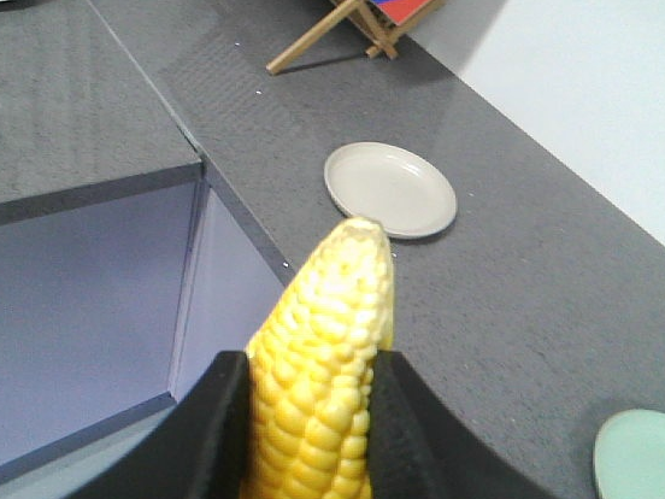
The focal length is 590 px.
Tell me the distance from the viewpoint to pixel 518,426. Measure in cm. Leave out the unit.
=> 68.0
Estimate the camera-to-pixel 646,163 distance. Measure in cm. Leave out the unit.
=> 95.6
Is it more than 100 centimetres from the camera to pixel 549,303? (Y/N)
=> N
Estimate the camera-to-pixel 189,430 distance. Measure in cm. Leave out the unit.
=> 8.5
